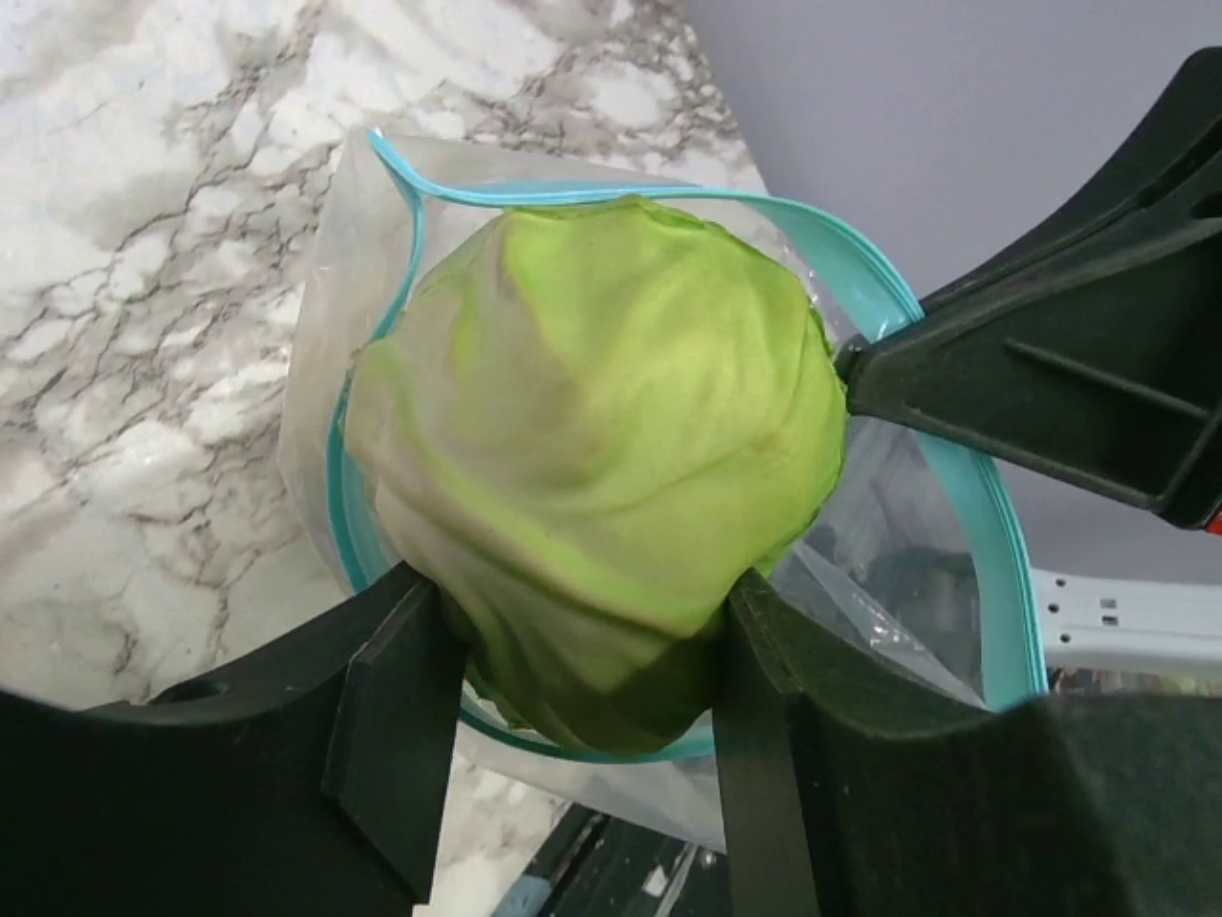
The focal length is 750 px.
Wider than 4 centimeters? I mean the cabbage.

Yes.

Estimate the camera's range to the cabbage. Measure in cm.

The camera is 10.0 centimeters from the cabbage.

